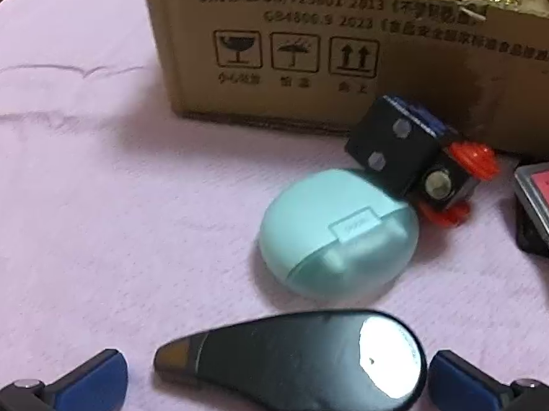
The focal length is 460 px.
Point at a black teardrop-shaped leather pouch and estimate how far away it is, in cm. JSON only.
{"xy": [302, 364], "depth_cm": 14.0}
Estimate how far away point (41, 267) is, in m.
0.171
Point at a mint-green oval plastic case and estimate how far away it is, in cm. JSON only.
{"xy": [339, 240], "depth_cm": 15.3}
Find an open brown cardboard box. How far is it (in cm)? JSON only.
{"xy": [315, 76], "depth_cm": 18.7}
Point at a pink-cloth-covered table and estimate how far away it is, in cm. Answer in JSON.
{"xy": [5, 213], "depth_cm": 18.7}
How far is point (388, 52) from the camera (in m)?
0.170
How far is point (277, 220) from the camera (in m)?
0.161
